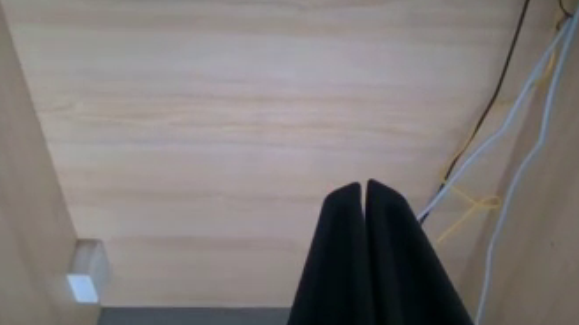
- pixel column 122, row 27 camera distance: 826 millimetres
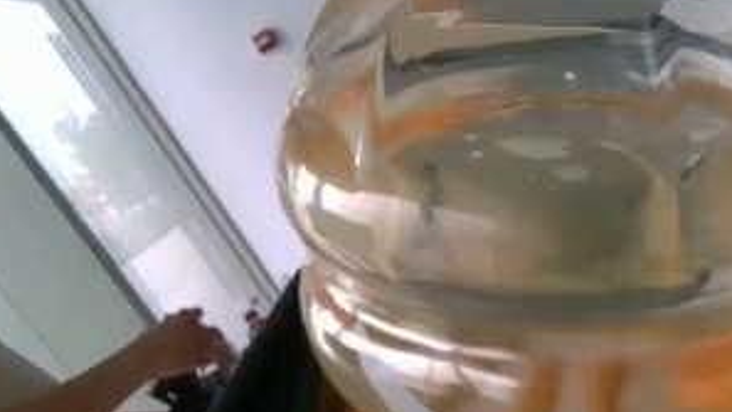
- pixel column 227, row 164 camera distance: 4174 millimetres
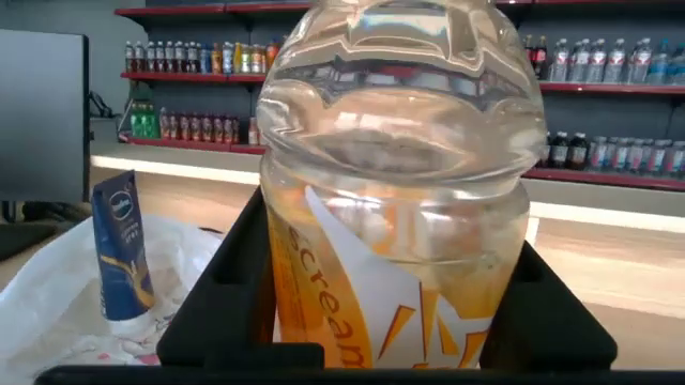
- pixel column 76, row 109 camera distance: 596 millimetres
